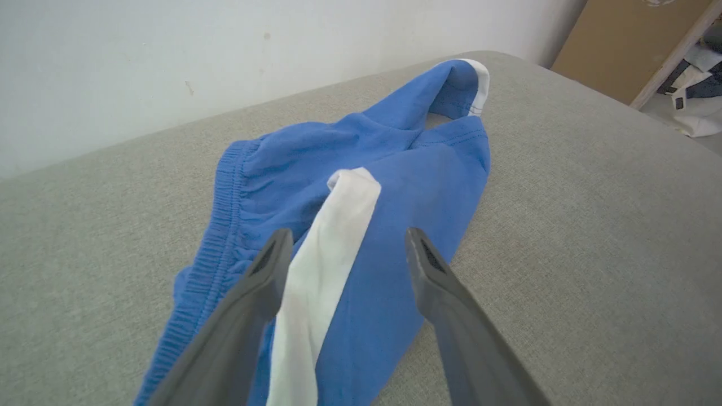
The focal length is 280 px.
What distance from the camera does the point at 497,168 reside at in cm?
27.0

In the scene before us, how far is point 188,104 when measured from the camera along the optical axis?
39.1 cm

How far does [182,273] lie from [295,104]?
252mm

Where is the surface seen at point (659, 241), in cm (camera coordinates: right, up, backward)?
(26.2, -2.1, -22.5)

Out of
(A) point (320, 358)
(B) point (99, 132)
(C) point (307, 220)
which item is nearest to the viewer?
(A) point (320, 358)

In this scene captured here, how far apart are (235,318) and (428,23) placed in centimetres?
62.5

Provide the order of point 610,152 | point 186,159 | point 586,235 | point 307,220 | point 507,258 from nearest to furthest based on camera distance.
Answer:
1. point 307,220
2. point 507,258
3. point 586,235
4. point 186,159
5. point 610,152

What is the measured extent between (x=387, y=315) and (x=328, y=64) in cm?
44.9

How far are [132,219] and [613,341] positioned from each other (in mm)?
346

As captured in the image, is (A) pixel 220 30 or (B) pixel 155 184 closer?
(B) pixel 155 184

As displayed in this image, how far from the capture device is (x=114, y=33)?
296mm

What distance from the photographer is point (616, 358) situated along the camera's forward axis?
16.4 centimetres

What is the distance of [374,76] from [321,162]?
0.903 ft

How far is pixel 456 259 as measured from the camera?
197 mm

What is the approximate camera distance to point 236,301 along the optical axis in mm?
71

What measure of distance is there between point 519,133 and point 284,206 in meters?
0.288

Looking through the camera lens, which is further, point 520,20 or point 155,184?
point 520,20

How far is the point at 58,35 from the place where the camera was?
27.0 centimetres

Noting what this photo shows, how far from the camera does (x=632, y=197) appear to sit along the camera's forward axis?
0.852 feet

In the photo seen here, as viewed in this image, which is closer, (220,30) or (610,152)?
(610,152)

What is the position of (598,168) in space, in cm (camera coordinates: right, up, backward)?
(26.0, 5.3, -28.8)

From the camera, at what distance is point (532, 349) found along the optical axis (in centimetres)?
16.3

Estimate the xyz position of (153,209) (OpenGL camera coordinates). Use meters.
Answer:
(-0.158, 0.006, -0.209)
